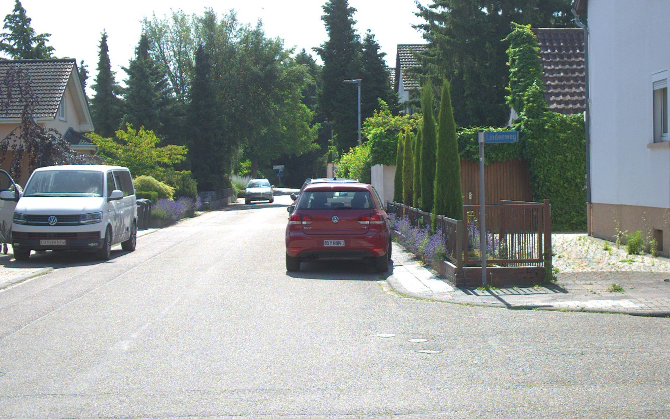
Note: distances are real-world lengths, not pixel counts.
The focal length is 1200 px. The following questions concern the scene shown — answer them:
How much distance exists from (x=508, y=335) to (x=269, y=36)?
5937cm

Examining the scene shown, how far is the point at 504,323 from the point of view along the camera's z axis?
1291 centimetres

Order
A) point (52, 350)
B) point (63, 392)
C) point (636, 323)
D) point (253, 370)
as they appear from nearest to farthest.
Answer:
point (63, 392) < point (253, 370) < point (52, 350) < point (636, 323)

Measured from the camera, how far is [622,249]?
2173 centimetres

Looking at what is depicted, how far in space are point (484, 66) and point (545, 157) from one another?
24750 mm

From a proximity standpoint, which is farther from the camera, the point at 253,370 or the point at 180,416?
the point at 253,370

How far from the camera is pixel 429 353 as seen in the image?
10.8m

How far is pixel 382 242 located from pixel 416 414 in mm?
11795

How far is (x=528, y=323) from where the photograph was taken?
1281 cm

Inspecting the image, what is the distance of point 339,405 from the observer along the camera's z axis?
26.9ft

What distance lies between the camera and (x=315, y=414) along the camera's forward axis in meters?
7.79

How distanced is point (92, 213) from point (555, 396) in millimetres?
16382

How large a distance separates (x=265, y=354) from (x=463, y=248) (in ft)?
23.2

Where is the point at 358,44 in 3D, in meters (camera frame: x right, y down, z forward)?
(1.51, -9.49, 71.29)

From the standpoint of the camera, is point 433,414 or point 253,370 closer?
point 433,414

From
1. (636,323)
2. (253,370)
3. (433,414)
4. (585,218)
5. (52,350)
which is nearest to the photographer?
(433,414)

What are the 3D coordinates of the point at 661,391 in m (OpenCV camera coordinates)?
(2.37, 1.33, 8.62)

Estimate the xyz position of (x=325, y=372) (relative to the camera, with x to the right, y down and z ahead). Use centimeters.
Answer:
(-6, 134, 967)

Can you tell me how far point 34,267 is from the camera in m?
22.5

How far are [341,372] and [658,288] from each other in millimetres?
7858

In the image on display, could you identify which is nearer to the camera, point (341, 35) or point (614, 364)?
point (614, 364)

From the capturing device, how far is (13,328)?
13284 mm

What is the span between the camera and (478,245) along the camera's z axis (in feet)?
59.7
